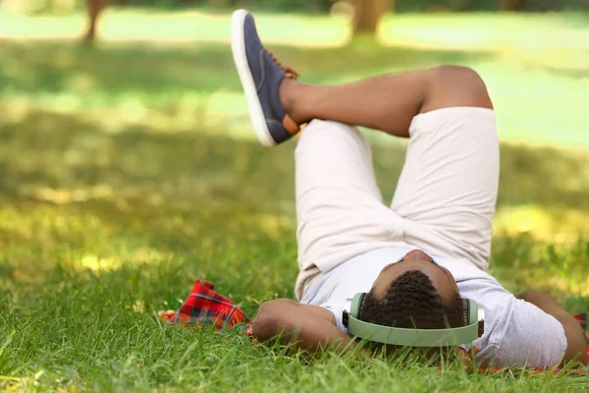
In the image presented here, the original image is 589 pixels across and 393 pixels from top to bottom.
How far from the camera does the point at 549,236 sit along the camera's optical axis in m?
9.68

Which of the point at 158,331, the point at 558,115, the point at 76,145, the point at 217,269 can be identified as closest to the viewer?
the point at 158,331

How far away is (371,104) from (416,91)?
194mm

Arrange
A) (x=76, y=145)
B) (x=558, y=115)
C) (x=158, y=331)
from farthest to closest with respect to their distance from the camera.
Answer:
(x=558, y=115), (x=76, y=145), (x=158, y=331)

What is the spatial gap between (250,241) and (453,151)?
3.20 m

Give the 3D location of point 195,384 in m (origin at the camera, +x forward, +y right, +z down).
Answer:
(4.11, -0.26, 0.49)

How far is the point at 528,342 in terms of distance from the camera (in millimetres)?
4817

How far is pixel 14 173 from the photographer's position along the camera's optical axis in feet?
39.5

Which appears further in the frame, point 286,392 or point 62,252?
point 62,252

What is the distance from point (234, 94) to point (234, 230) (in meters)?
9.80

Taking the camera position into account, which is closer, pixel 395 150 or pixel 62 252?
pixel 62 252

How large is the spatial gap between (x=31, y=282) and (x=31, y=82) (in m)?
12.8

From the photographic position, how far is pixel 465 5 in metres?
39.9

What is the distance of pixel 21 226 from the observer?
9187mm

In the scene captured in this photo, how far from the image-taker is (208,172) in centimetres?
1303

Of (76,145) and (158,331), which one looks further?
(76,145)

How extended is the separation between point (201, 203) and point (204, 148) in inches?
125

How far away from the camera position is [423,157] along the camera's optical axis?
5751 millimetres

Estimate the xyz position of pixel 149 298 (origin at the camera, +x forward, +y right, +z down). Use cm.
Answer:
(623, -57, 40)

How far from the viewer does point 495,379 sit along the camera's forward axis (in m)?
4.40

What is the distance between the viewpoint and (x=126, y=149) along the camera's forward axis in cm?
1413

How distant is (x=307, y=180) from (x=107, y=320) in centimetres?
101

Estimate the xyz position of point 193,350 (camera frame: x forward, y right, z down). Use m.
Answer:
(4.48, -0.29, 0.44)
